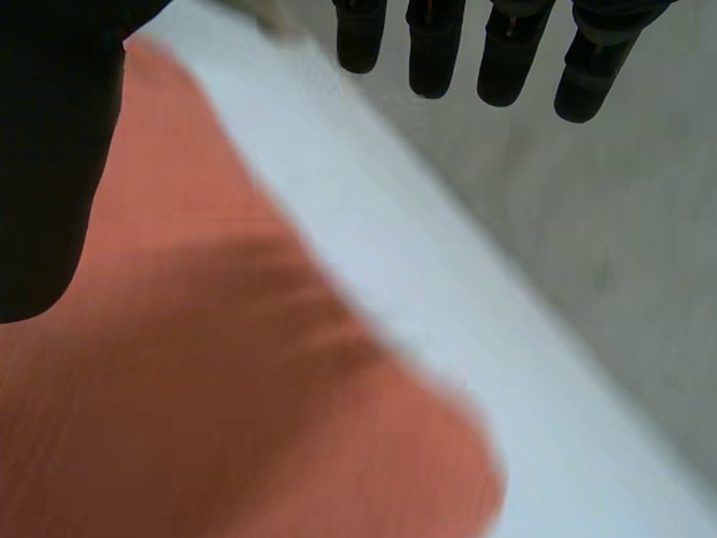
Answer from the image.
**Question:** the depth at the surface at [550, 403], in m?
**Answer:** About 0.405 m.

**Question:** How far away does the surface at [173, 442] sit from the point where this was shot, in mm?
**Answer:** The depth is 174 mm.

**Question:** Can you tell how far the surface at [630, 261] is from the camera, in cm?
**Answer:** Looks like 57.5 cm.

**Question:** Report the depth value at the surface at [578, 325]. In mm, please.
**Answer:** It's 608 mm away.

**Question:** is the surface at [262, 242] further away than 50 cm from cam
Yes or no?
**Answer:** no

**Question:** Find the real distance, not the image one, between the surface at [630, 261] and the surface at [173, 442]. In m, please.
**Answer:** Somewhere around 0.543 m.

